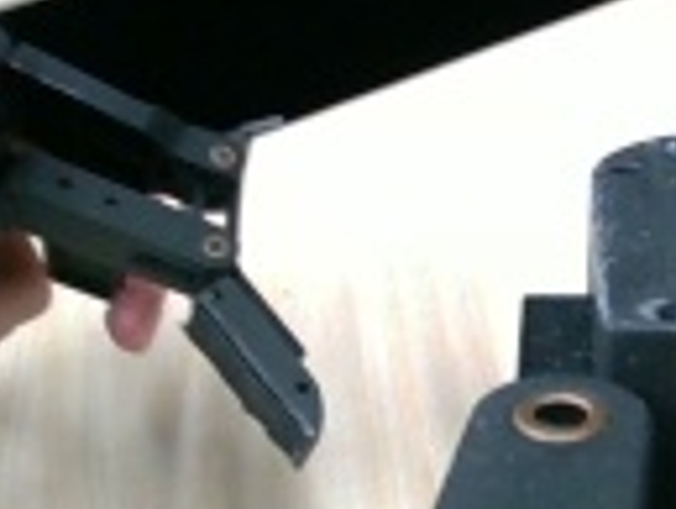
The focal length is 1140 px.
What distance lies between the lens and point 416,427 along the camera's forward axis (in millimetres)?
330

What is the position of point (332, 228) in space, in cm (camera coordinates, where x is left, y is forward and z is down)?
(0.0, 41.2, -1.0)

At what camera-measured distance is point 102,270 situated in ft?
0.869

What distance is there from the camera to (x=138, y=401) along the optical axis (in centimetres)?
38.5

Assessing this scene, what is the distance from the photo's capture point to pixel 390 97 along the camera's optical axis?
46.2 cm

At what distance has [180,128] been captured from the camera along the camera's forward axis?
10.44 inches

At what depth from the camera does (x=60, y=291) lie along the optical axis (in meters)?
0.447

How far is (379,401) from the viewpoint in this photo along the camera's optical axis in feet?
1.126

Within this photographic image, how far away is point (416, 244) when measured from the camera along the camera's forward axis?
0.388 meters

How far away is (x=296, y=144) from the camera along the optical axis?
461 millimetres

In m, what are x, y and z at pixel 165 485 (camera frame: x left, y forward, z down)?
(0.047, 0.354, 0.066)

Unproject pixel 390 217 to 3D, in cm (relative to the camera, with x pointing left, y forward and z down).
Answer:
(-2.0, 40.5, -1.3)
